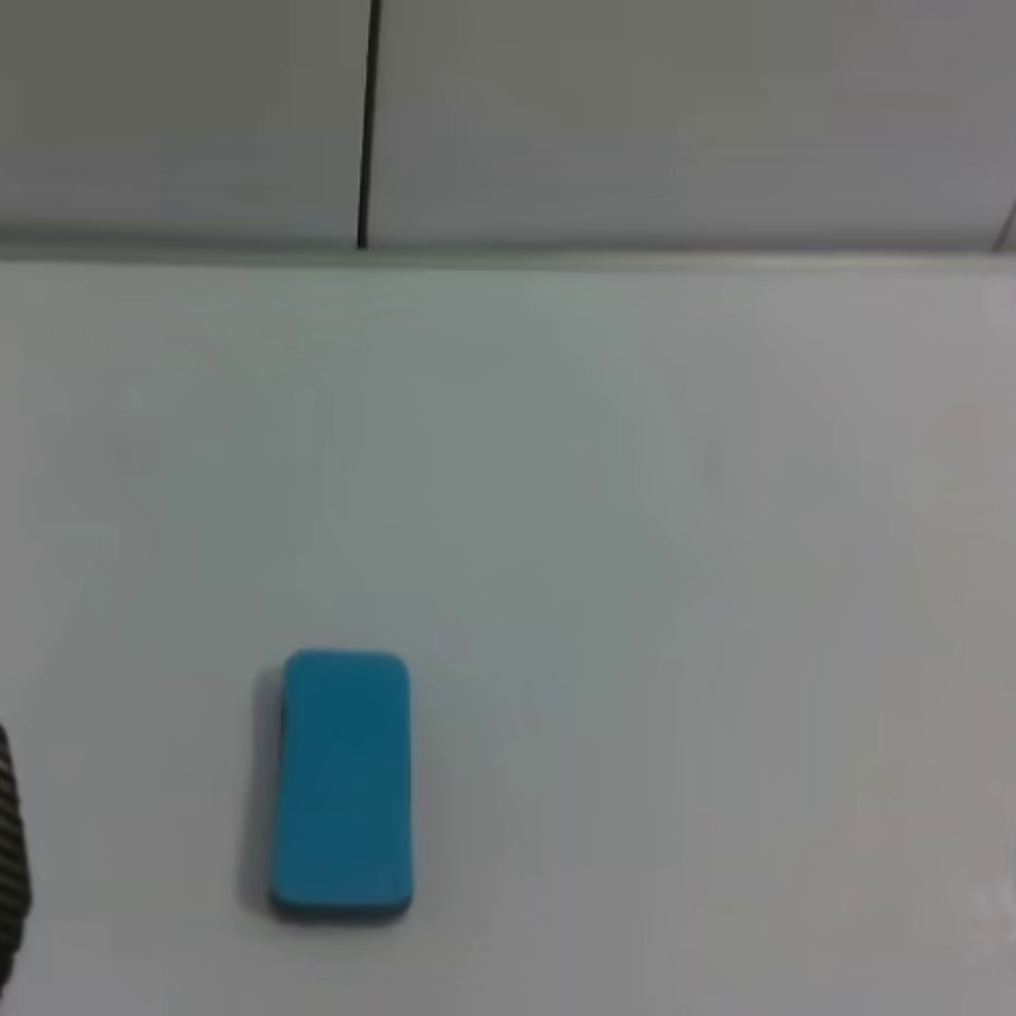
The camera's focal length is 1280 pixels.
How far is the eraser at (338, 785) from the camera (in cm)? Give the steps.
Real size ≈ 4.5 cm
Opposite edges: (276, 785), (411, 785)
Size in pixels = 411 - 276 = 135 px
Depth = focal length × real size / size in pixels = 1280 × 4.5 / 135 = 42.7 cm
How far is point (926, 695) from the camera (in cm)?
49.5
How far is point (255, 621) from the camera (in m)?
0.492
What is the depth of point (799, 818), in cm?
45.6
